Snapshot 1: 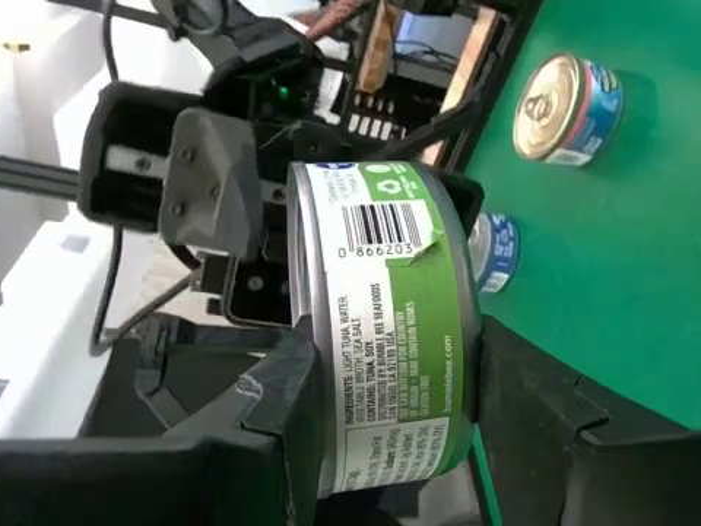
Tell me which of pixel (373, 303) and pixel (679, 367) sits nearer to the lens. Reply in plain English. Of pixel (373, 303) and pixel (679, 367), the one in front from the camera's view is pixel (373, 303).
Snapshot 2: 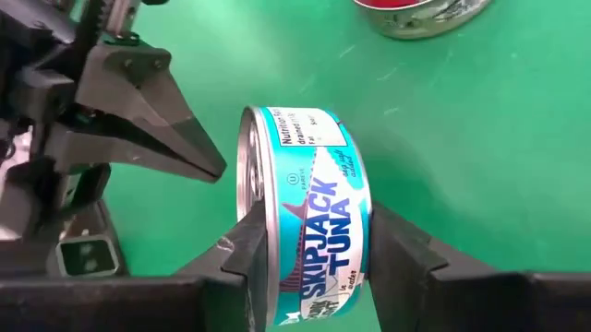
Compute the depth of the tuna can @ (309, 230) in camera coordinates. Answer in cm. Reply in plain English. Seen from the camera, the tuna can @ (309, 230) lies at a depth of 8.8 cm.
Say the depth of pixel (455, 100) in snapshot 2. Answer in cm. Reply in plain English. Relative to the camera, pixel (455, 100) in snapshot 2 sits at a depth of 15.0 cm.
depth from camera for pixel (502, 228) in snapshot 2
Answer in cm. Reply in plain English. Along the camera's viewing axis, pixel (502, 228) in snapshot 2 is 13.1 cm out.
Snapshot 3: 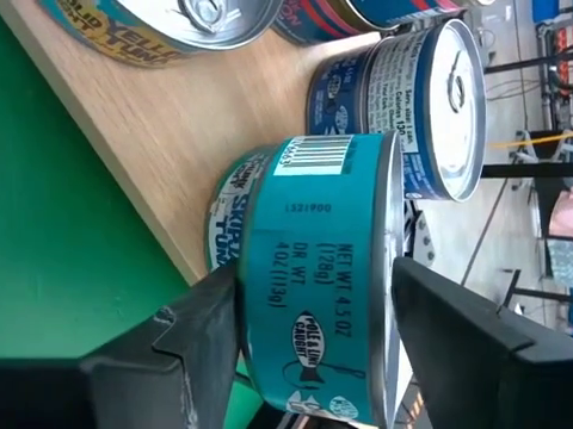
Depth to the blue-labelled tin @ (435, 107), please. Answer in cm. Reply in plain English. The distance from the camera to the blue-labelled tin @ (435, 107) is 16.4 cm.
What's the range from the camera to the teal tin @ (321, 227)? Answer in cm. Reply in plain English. The teal tin @ (321, 227) sits 9.5 cm from the camera.
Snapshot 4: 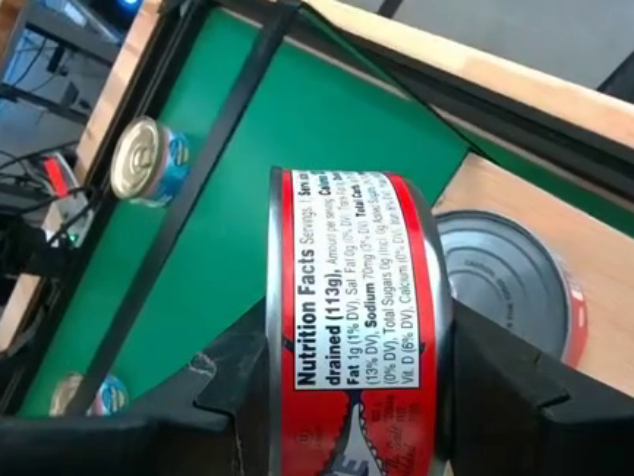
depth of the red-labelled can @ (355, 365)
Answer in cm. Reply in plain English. The depth of the red-labelled can @ (355, 365) is 8.1 cm.
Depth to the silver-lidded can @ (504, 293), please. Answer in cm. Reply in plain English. Seen from the camera, the silver-lidded can @ (504, 293) lies at a depth of 18.2 cm.
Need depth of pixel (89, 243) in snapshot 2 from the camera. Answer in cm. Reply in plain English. The scene depth at pixel (89, 243) in snapshot 2 is 27.8 cm.
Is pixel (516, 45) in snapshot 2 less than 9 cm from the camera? no
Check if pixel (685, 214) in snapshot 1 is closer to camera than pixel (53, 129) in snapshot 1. yes
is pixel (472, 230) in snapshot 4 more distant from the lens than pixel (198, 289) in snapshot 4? no
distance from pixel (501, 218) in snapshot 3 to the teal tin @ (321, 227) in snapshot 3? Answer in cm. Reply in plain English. The vector from pixel (501, 218) in snapshot 3 to the teal tin @ (321, 227) in snapshot 3 has a length of 430.7 cm.
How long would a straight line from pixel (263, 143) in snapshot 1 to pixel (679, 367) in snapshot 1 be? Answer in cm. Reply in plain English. The distance of pixel (263, 143) in snapshot 1 from pixel (679, 367) in snapshot 1 is about 26.1 cm.
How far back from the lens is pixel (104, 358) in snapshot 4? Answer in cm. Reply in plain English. From where the picture was taken, pixel (104, 358) in snapshot 4 is about 51.4 cm away.
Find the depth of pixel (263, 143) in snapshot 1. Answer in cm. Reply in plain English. Seen from the camera, pixel (263, 143) in snapshot 1 lies at a depth of 22.6 cm.
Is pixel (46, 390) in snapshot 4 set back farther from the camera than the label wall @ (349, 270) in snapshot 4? yes
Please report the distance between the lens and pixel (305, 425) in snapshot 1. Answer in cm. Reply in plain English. The z-distance from the camera to pixel (305, 425) in snapshot 1 is 7.2 cm.
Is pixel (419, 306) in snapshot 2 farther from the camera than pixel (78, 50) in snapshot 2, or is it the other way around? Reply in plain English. Out of pixel (419, 306) in snapshot 2 and pixel (78, 50) in snapshot 2, the one further from the camera is pixel (78, 50) in snapshot 2.
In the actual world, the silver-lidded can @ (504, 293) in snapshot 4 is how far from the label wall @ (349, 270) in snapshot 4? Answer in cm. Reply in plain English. Straight-line distance, the silver-lidded can @ (504, 293) in snapshot 4 to the label wall @ (349, 270) in snapshot 4: 11.7 cm.
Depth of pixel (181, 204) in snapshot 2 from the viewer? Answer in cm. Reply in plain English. The distance between the lens and pixel (181, 204) in snapshot 2 is 25.7 cm.
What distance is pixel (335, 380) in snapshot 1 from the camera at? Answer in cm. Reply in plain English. The scene depth at pixel (335, 380) in snapshot 1 is 9.0 cm.
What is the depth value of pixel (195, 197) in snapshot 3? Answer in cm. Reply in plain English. The picture puts pixel (195, 197) in snapshot 3 at a depth of 15.1 cm.
